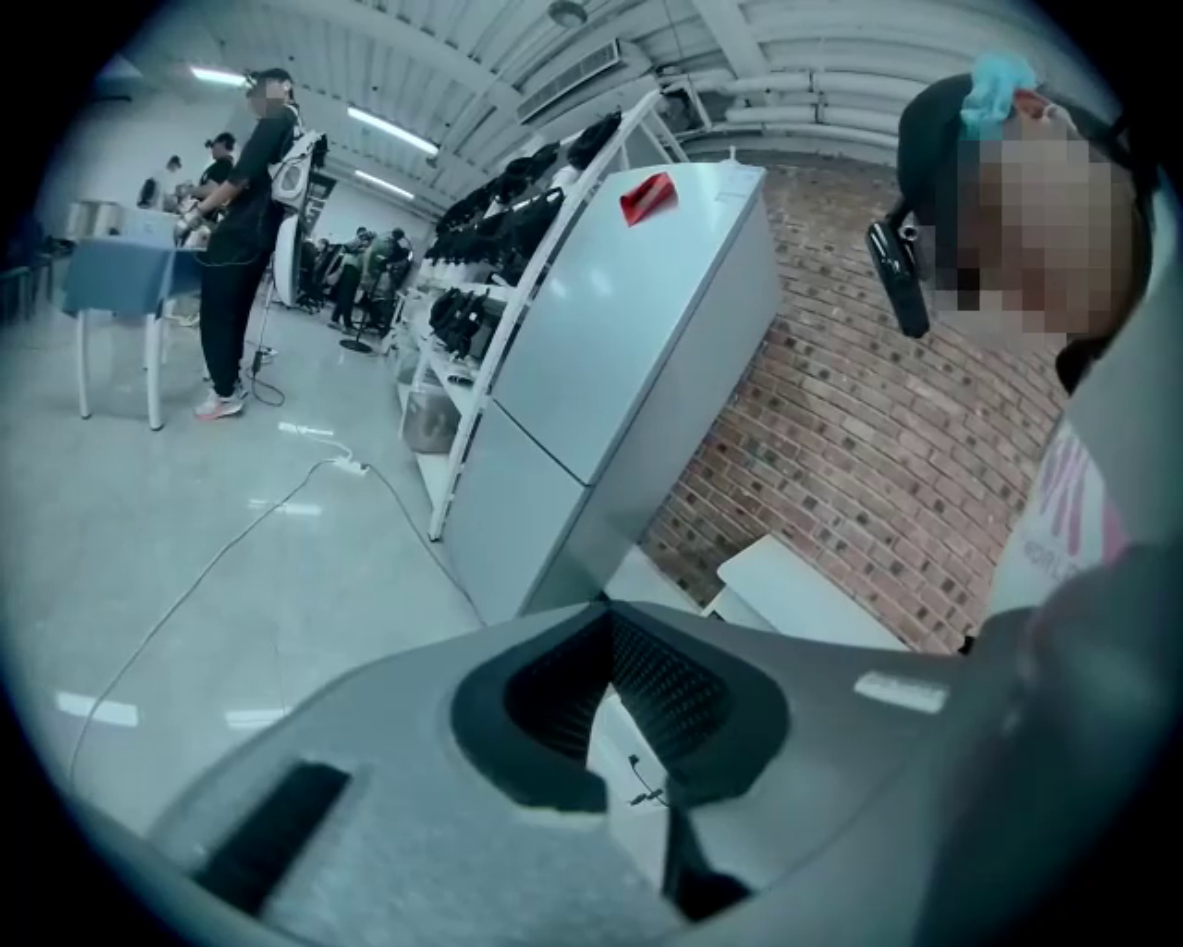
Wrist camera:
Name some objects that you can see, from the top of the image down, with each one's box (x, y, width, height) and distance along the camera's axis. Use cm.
1. white storage rack: [396, 91, 292, 449], 105.4 cm
2. white refrigerator: [444, 161, 336, 462], 56.3 cm

